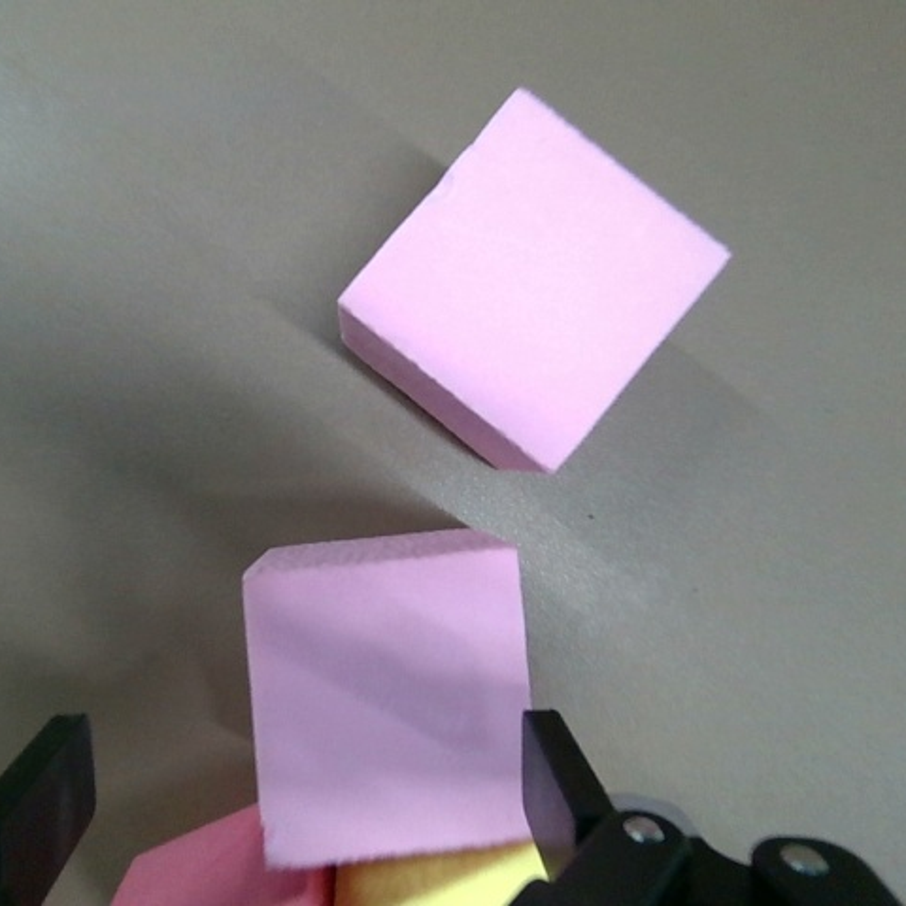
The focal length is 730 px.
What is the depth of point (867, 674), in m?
0.212
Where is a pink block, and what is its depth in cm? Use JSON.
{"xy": [514, 302], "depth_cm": 15.7}
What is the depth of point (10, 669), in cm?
21.2
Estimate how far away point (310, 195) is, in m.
0.215
